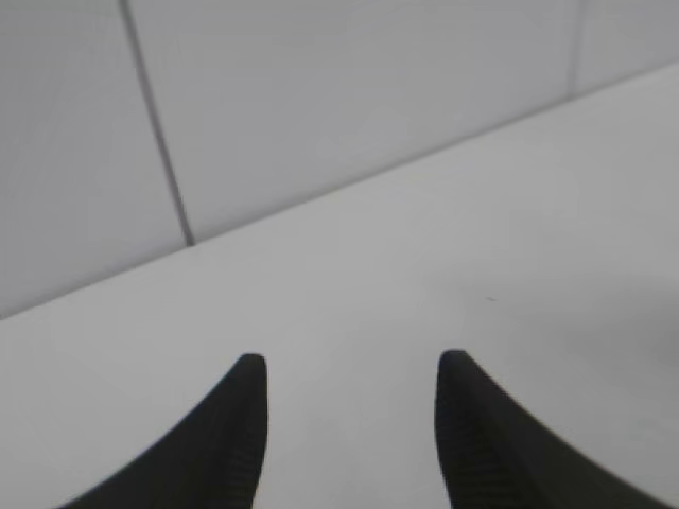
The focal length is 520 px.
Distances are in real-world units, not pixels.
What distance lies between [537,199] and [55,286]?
1.079 feet

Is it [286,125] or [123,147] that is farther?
[286,125]

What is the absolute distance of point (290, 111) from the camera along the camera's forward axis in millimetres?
379

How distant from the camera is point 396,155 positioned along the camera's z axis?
17.59 inches

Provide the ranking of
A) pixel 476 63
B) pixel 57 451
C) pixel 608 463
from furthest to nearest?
pixel 476 63 → pixel 57 451 → pixel 608 463

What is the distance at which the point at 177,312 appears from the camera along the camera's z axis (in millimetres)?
309

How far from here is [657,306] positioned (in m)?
0.26

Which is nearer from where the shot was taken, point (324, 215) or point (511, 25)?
point (324, 215)

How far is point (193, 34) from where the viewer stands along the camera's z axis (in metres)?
0.33

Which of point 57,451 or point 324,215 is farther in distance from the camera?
point 324,215

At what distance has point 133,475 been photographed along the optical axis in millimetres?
73

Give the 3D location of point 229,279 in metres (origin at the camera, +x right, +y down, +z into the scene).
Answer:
(-0.070, 0.027, 0.331)

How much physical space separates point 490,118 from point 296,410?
352mm

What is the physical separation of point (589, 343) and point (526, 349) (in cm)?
2.9

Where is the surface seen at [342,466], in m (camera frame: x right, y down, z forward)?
(0.001, 0.091, 0.209)

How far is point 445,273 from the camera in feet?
1.01

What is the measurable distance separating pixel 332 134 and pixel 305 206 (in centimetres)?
6.0

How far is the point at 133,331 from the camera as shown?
30.0cm

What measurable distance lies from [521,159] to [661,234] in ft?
0.44

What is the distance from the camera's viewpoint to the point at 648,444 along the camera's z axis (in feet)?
0.65

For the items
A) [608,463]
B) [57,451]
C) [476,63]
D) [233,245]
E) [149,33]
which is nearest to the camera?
[608,463]

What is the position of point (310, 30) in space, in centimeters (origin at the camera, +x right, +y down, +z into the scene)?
(-2.0, -14.3, 36.2)

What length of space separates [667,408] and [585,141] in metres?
0.28
